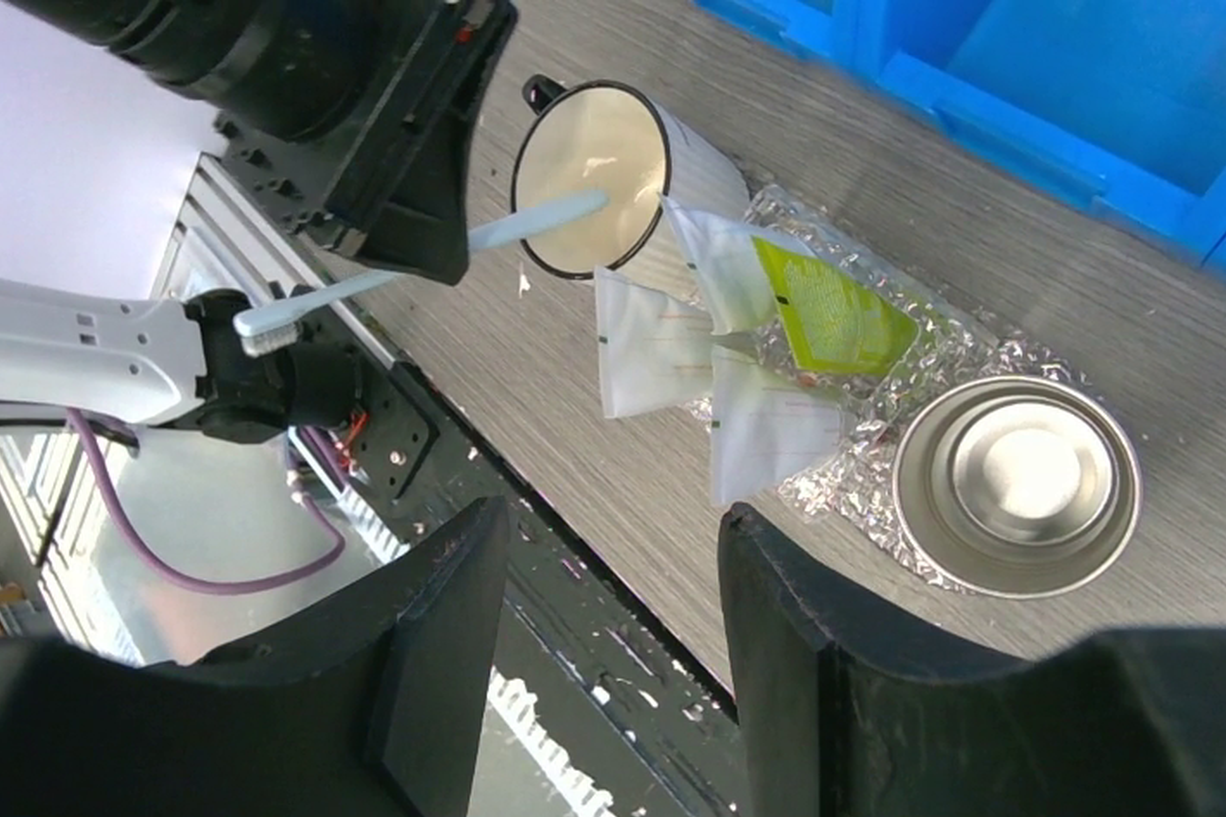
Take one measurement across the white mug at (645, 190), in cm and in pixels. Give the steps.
Actual size ~ 11.4 cm
Edges: (516, 166), (745, 209)
Size in pixels = sqrt((745 - 516)**2 + (209 - 166)**2) = 233 px
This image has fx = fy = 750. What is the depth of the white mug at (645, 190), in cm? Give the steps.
Distance from the camera = focal length * actual size / size in pixels = 750 * 11.4 / 233 = 36.7 cm
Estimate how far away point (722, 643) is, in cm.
40.9
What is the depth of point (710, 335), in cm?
28.1
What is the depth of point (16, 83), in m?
0.575
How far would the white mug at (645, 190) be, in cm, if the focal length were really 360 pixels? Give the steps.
Distance from the camera = focal length * actual size / size in pixels = 360 * 11.4 / 233 = 17.6 cm
